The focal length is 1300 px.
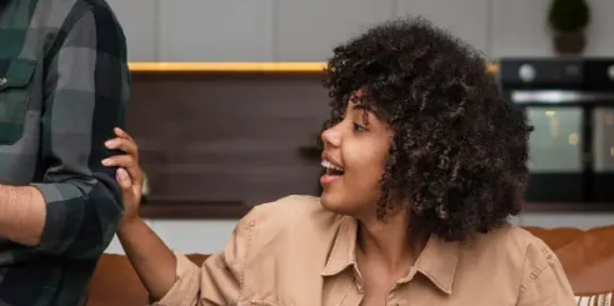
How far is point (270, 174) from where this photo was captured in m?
5.46

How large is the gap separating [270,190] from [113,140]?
3.62 metres

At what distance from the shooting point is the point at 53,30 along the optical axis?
1840 millimetres

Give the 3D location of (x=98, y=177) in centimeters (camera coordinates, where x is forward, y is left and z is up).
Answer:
(180, 29, -4)

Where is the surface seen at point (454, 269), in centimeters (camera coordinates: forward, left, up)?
(195, -22, -17)

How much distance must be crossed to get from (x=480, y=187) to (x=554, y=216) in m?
3.15

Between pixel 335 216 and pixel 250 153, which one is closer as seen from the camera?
pixel 335 216

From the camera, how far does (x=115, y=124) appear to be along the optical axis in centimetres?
187

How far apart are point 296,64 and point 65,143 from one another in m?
3.57

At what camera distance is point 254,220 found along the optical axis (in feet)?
6.60

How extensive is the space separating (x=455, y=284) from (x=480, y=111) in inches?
10.2

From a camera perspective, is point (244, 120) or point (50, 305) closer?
point (50, 305)

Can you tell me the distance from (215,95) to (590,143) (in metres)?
1.51

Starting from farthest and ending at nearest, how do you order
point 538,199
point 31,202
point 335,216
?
point 538,199 > point 335,216 > point 31,202

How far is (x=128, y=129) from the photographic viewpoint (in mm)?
5339

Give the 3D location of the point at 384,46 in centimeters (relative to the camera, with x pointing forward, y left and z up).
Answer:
(196, -12, 16)

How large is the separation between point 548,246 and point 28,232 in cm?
87

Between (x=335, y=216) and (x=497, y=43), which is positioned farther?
(x=497, y=43)

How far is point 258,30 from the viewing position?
5306mm

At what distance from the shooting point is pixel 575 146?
16.5ft

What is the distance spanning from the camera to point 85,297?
77.0 inches

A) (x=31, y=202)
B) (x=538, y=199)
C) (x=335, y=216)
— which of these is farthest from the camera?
(x=538, y=199)

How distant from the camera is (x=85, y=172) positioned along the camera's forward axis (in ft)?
5.85
